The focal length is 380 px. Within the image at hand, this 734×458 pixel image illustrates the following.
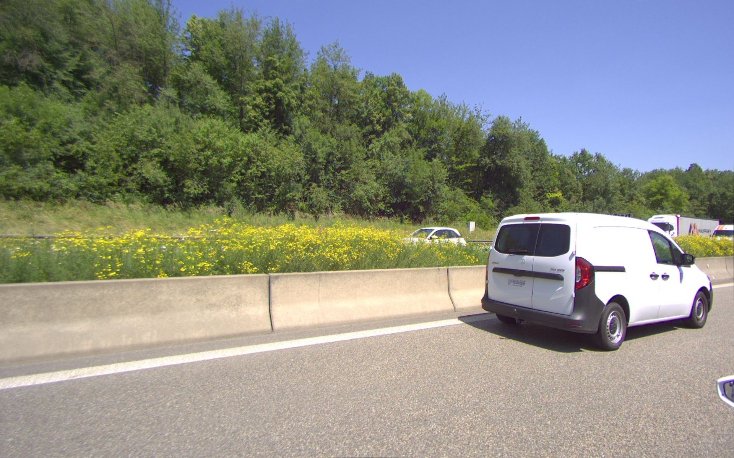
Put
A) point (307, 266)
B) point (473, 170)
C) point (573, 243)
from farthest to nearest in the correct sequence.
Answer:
point (473, 170) > point (307, 266) > point (573, 243)

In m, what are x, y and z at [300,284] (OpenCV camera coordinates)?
(-1.08, 0.79, 5.83)

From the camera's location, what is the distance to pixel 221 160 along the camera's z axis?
28217 mm

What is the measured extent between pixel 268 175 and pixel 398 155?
19168 millimetres

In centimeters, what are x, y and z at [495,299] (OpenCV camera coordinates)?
(155, 81, 463)

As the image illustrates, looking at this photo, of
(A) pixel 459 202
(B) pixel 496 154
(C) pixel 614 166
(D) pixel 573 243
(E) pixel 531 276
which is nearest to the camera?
(E) pixel 531 276

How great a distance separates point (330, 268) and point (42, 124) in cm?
3083

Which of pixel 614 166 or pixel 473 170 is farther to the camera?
pixel 614 166

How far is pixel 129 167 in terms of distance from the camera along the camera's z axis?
26.9 meters

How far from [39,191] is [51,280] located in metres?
26.1

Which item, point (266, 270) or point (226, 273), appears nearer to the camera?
point (226, 273)

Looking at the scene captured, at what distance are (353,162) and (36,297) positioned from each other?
32.9 metres

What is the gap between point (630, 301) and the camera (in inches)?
206

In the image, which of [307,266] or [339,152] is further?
[339,152]

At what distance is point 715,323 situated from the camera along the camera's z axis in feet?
20.9

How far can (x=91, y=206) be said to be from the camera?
24.6 m

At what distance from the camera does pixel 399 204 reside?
41.6 m

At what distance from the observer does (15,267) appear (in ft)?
15.7

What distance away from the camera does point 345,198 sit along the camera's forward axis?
3763cm

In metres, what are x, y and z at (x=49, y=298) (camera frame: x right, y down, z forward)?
(-3.64, 0.73, 4.27)

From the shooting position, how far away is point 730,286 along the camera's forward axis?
11312 mm

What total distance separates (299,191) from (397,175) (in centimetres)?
1293

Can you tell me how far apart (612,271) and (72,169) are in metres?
34.3
